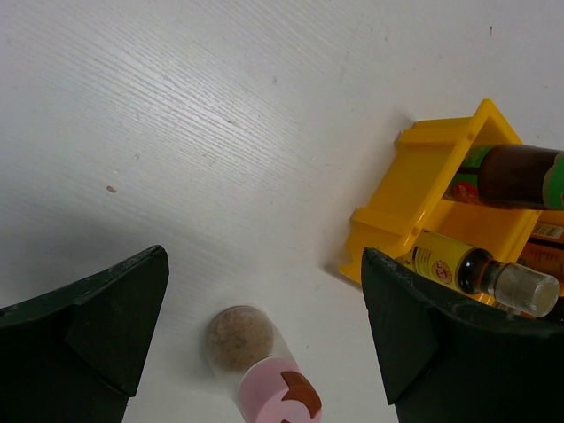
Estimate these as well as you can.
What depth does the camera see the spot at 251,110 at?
28.0 cm
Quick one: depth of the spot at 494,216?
34.2 cm
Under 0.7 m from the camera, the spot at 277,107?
Yes
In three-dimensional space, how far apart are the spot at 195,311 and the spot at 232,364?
5.7 cm
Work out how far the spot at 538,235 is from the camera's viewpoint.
35.7 cm
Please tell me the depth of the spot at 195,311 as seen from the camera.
28.6 cm
